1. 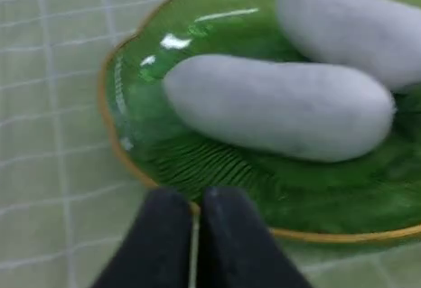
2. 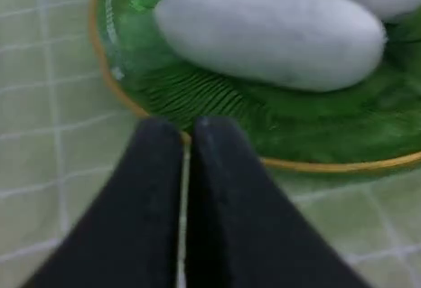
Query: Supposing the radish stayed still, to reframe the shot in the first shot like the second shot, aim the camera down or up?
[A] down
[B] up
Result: [A]
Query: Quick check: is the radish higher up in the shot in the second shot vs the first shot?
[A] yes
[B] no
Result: [A]
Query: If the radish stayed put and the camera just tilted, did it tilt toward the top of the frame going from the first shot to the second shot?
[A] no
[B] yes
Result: [A]
